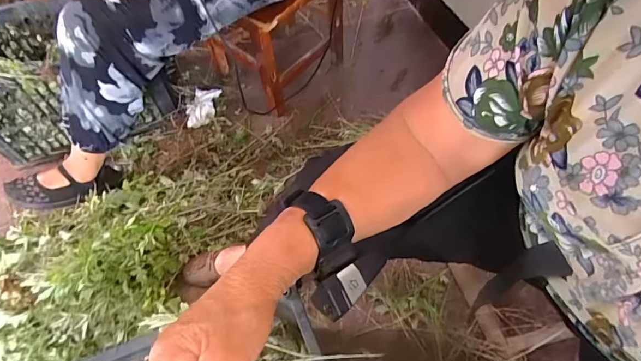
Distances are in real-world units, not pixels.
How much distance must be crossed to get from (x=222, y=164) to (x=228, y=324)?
2.492 ft

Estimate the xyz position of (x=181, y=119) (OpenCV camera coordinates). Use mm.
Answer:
(-398, -175, 1114)

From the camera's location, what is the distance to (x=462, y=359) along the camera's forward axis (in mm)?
697

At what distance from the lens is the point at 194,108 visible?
1.06 metres

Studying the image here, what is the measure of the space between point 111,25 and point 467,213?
673 millimetres

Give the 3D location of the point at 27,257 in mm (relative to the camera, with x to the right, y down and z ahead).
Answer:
(-636, 166, 843)

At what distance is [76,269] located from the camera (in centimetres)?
74.5

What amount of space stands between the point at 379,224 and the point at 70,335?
0.71 m

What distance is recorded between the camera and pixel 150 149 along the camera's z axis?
41.57 inches

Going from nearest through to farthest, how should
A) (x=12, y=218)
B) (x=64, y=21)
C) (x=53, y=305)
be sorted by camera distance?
(x=64, y=21)
(x=53, y=305)
(x=12, y=218)

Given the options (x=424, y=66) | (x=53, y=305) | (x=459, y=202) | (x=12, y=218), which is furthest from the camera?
(x=424, y=66)

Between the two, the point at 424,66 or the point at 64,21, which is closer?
the point at 64,21

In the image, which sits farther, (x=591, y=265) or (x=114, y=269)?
(x=114, y=269)

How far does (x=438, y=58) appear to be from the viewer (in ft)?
4.07

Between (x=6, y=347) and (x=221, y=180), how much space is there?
0.52 m

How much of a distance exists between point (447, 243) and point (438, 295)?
38.3cm

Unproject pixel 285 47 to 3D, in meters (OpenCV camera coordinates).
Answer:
(-0.126, -0.481, 1.399)

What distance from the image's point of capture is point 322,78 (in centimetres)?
113.4

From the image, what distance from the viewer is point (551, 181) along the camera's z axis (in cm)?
27.2

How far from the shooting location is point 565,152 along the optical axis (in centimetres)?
25.1

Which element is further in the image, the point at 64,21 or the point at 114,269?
the point at 114,269

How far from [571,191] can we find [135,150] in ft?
3.39

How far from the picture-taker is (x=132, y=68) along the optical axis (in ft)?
2.56
